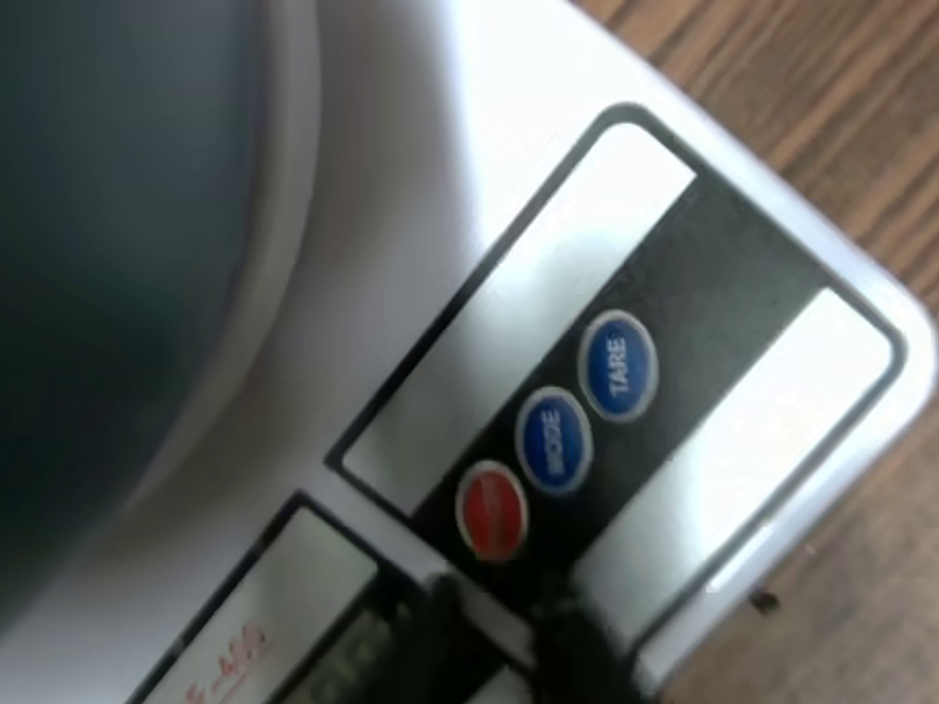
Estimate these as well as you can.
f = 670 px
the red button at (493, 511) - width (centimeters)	1
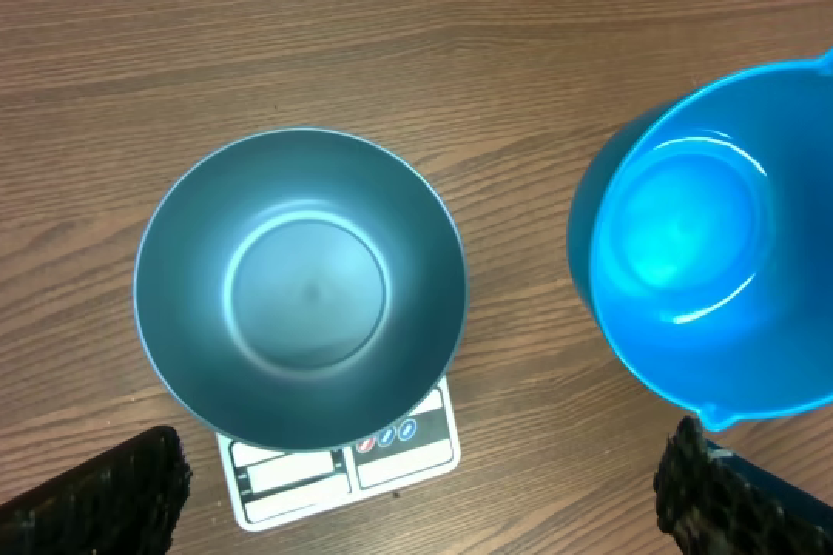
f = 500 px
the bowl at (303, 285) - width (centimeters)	17
